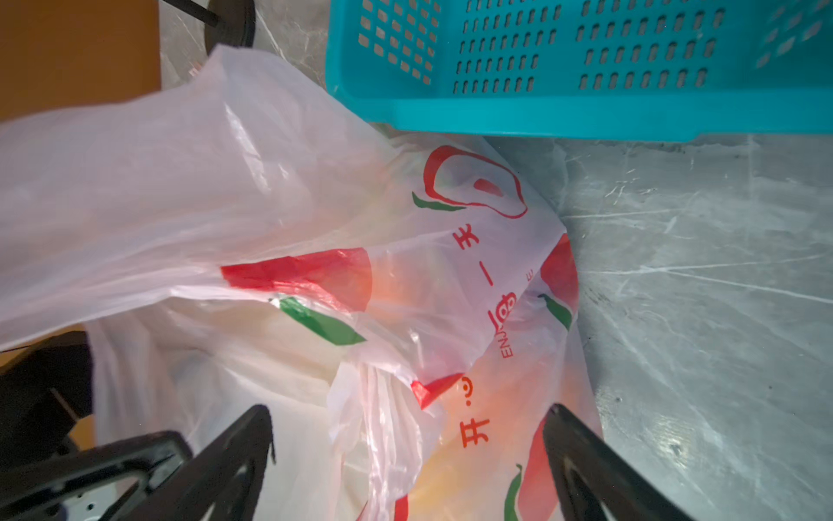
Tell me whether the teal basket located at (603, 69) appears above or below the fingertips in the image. above
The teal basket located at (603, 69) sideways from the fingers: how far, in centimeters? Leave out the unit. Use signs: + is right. 13.8
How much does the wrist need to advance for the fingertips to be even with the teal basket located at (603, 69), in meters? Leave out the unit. 0.169
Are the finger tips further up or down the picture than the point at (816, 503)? up
